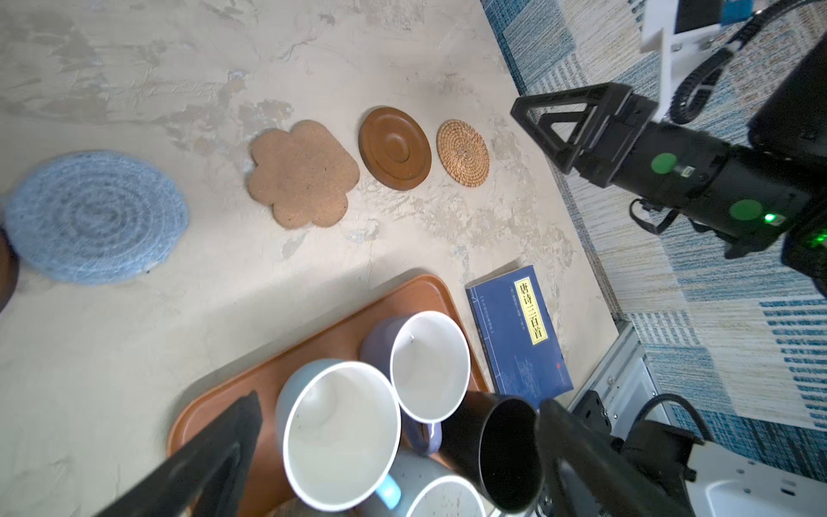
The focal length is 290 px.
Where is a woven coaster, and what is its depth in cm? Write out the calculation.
Pixel: (461, 144)
Edges: (452, 119), (474, 186)
Span in pixels = √((474 - 452)² + (186 - 119)²) = 71 px
Real span ≈ 10.7 cm
Depth = focal length · real span / span in pixels = 290 · 10.7 / 71 = 43.7 cm
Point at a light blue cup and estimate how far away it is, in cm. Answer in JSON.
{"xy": [337, 406], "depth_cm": 27.0}
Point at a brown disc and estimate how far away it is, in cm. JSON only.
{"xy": [394, 147], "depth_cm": 39.7}
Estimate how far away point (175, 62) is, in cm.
29.2
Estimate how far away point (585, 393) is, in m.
0.488
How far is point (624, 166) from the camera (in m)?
0.245
